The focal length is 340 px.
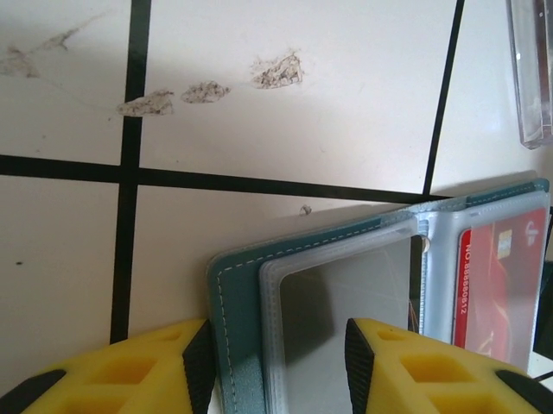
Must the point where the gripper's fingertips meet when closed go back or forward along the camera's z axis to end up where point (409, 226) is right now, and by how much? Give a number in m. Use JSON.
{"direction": "forward", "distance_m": 0.017}

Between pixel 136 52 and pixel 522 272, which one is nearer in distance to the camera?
pixel 136 52

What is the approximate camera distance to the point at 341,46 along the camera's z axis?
9.6 centimetres

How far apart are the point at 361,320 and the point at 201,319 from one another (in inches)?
1.61

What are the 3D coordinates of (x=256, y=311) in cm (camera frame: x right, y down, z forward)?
(-0.5, 2.6, 8.7)

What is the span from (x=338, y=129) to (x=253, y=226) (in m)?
0.04

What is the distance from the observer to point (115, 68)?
0.07 meters

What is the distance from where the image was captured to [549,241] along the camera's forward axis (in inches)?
6.89

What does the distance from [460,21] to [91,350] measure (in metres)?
0.15

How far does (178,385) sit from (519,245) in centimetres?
13.7

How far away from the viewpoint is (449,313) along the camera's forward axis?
0.12m

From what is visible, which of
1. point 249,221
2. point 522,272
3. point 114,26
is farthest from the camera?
point 522,272

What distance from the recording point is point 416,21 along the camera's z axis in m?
0.11

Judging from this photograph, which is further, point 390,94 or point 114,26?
point 390,94

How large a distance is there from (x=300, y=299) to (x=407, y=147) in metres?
0.06

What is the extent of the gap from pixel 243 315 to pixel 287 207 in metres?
0.03

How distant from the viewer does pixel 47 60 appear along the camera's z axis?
66 millimetres

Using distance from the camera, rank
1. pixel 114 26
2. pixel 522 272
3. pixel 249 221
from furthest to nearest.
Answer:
pixel 522 272 → pixel 249 221 → pixel 114 26

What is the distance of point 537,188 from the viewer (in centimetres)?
14.2

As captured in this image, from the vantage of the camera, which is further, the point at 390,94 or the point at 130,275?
the point at 390,94

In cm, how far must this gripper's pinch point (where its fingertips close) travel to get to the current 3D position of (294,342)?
0.5

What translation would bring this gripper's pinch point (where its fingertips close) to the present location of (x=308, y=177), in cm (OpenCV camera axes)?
(0.8, -4.3, 0.5)

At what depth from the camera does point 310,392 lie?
0.330 feet

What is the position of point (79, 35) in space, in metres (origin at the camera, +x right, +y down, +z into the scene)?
(-0.039, -0.034, 0.067)

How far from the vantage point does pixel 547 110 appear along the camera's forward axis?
0.491 ft

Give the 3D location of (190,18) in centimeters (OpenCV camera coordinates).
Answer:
(-1.9, -4.3, 7.6)

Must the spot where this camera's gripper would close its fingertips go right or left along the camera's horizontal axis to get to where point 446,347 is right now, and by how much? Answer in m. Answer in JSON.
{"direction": "right", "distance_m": 0.035}
